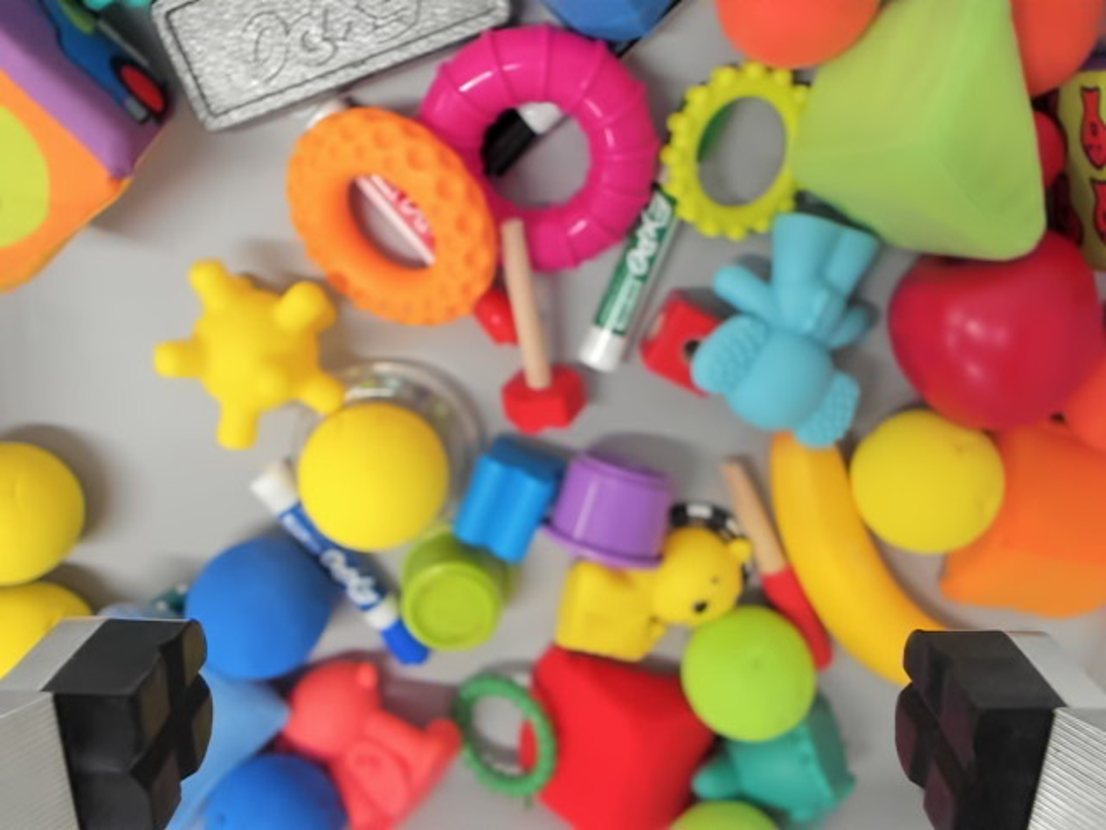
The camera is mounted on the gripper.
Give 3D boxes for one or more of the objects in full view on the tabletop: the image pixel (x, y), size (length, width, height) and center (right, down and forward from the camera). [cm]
yellow spiky toy: [688, 127]; [6.4, 5.6, 2.8]; [7.1, -10.5, 35.2] cm
yellow spiky toy: [254, 350]; [7.3, 5.9, 5.9]; [-11.8, -2.8, 36.2] cm
purple cup: [609, 512]; [4.9, 3.9, 5.4]; [2.6, 3.6, 38.7] cm
yellow banana: [830, 549]; [12.5, 4.2, 4.1]; [13.1, 6.2, 40.2] cm

